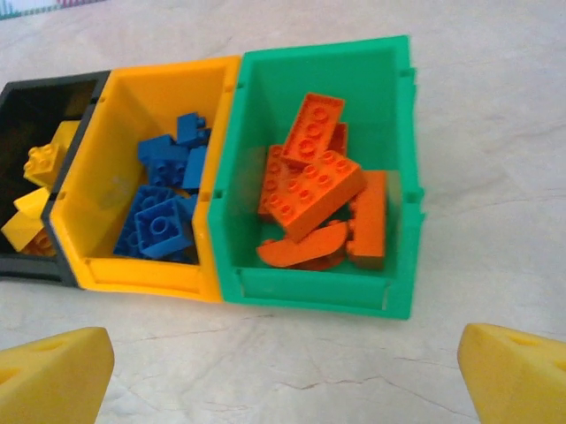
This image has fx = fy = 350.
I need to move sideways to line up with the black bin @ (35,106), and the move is 0.244 m to the left.
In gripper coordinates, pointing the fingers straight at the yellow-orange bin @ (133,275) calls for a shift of 0.107 m to the left and 0.079 m down.
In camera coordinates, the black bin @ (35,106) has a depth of 0.342 m.
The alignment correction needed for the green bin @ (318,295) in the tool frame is 0.023 m to the right and 0.068 m down.
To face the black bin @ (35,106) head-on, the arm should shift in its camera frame up.
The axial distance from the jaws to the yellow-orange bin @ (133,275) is 0.137 m.
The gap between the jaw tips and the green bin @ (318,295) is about 0.126 m.
